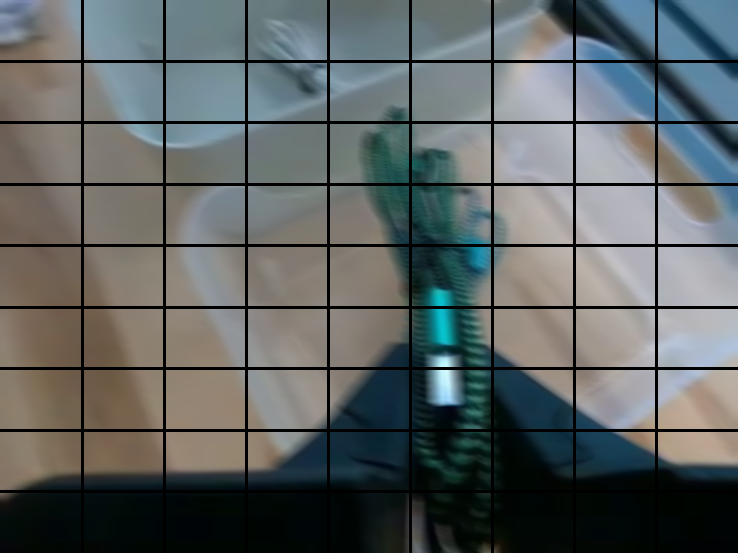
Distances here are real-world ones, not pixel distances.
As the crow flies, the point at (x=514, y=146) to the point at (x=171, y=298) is 203mm.
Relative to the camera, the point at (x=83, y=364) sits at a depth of 234mm.
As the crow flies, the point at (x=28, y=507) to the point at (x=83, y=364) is 225mm.
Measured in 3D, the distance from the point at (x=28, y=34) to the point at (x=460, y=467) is 368mm.
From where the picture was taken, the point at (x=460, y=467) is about 76mm away.
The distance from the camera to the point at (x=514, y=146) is 286mm.
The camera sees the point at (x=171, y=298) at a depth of 247mm.
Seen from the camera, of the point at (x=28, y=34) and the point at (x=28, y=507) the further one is the point at (x=28, y=34).
